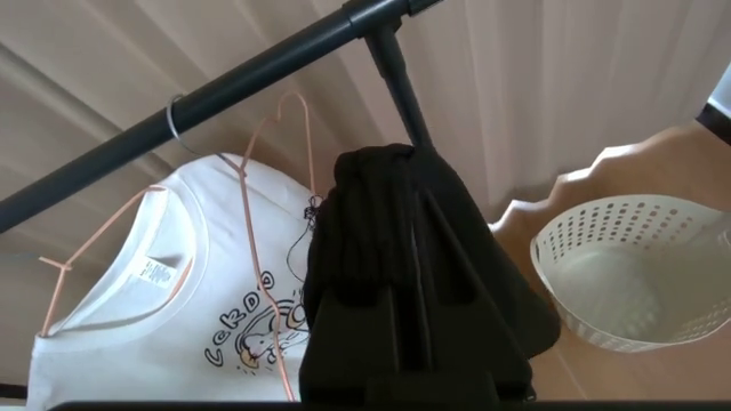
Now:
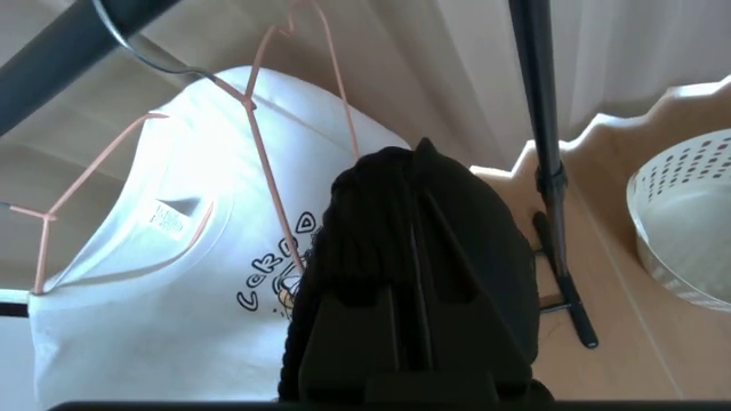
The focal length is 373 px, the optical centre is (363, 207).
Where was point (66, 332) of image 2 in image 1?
[59, 377]
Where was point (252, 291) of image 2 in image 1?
[218, 349]
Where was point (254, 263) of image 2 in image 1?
[221, 317]
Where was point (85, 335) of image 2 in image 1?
[72, 378]
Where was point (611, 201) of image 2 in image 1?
[528, 265]
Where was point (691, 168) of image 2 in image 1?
[579, 233]
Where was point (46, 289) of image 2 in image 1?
[50, 333]
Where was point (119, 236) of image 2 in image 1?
[115, 287]
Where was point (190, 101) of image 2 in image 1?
[180, 177]
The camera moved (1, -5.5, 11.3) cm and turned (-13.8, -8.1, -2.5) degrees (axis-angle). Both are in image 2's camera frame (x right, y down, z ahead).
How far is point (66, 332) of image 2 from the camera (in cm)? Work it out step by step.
In image 1: (59, 377)
Lens distortion: small
Without the rotation = (59, 377) rotated by (13.8, 8.1, 2.5) degrees = (150, 257)
Shift in x = 150 - 66 = 84 px
Pixels from centre = 150 - 363 = -213 px
Depth = (focal length · move right - pixels from centre · move ahead) / shift = (373 · 1 - (-213) · 11.3) / 84 = (373 - (-2406.9)) / 84 = 2779.9 / 84 = 33.1 cm
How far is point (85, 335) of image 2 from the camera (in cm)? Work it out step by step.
In image 1: (72, 378)
Lens distortion: small
Without the rotation = (72, 378) rotated by (13.8, 8.1, 2.5) degrees = (160, 259)
Shift in y = 259 - 335 = -76 px
Pixels from centre = 259 - 207 = 52 px
Depth = (focal length · move down - pixels from centre · move ahead) / shift = (373 · (-5.5) - 52 · 11.3) / (-76) = (-2051.5 - 587.6) / (-76) = -2639.1 / (-76) = 34.7 cm
